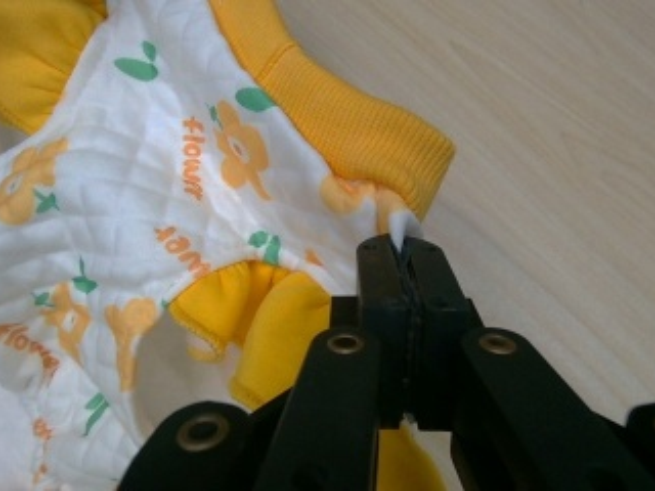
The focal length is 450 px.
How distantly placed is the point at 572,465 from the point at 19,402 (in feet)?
0.60

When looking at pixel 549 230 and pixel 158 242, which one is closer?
pixel 158 242

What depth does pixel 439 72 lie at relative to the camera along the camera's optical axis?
0.716ft

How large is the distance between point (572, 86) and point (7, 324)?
0.845 ft

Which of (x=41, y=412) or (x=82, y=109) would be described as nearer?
(x=82, y=109)

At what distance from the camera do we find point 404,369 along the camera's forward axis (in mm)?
78

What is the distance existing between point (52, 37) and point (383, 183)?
0.450 feet

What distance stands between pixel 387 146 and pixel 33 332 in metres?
0.13

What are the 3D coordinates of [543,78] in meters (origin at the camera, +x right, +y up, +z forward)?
(0.108, 0.084, 0.215)

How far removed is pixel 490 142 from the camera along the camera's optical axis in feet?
0.67

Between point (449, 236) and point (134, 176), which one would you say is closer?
point (134, 176)

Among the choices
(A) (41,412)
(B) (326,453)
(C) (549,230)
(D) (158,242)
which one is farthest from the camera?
(C) (549,230)

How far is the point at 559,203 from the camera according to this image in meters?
0.19

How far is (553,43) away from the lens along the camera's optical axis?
0.729ft

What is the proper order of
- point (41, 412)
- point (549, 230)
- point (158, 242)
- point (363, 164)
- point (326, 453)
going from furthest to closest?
point (549, 230)
point (41, 412)
point (158, 242)
point (363, 164)
point (326, 453)

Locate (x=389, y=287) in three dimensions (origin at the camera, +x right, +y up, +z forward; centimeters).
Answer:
(1.1, -0.7, 7.8)

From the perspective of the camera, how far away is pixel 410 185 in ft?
0.30

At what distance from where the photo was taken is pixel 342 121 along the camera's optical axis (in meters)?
0.10

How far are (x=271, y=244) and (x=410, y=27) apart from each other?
16.5cm

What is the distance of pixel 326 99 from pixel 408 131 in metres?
0.02

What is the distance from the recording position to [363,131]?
3.68 inches

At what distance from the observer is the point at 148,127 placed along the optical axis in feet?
0.45

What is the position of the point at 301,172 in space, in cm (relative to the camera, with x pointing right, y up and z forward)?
(-0.6, 1.6, 9.9)
